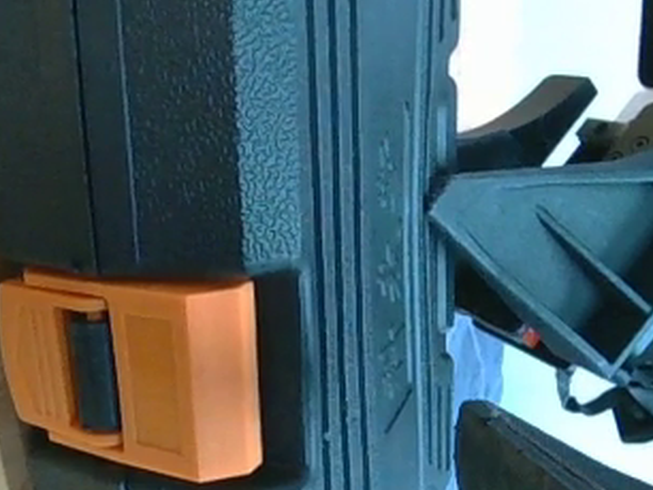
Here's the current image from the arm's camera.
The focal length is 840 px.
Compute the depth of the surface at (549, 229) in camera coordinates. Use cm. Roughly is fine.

~24 cm.

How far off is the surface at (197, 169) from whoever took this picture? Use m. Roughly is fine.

~0.14 m.

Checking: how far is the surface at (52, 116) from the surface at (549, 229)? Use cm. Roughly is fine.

~15 cm.

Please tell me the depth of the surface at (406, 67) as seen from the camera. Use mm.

~204 mm.

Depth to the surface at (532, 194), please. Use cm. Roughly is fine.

~24 cm.

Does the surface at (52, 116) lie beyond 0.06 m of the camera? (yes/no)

Yes.

